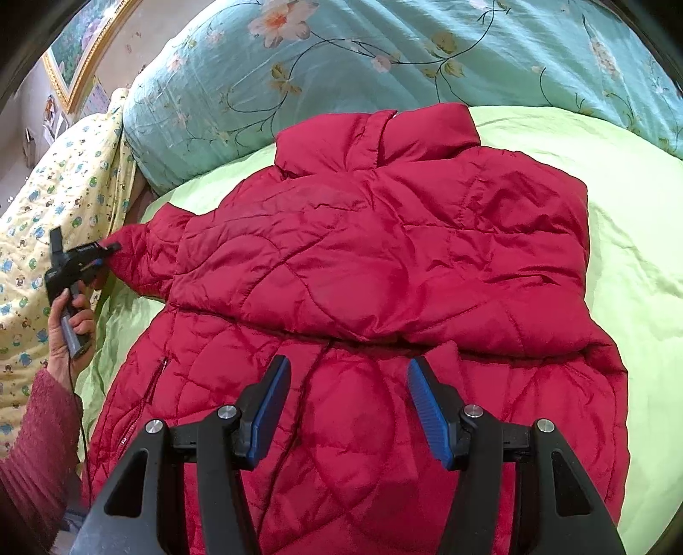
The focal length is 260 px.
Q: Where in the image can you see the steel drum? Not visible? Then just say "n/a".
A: n/a
